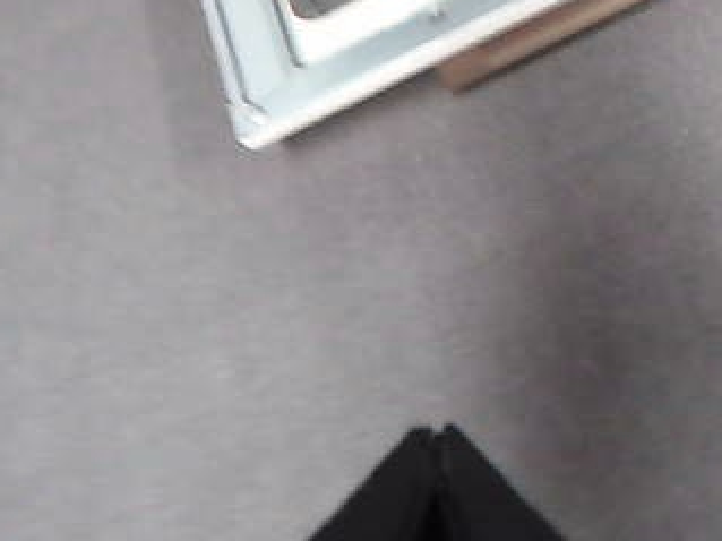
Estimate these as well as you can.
(1) distance camera the grey table at x=35, y=390
I need it in millimeters. Number only.
Solution: 441
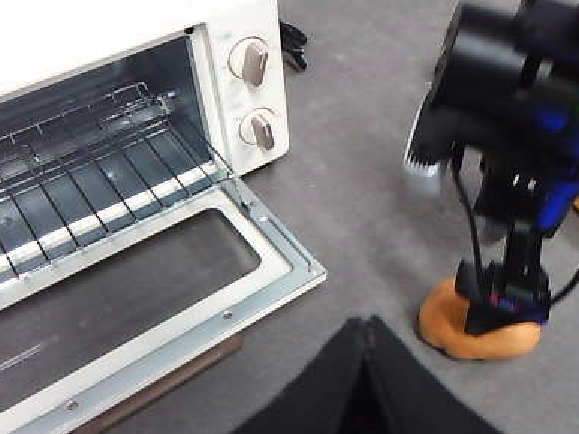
(2) distance camera the oven at x=69, y=156
I need it in millimeters. Number only.
Solution: 665
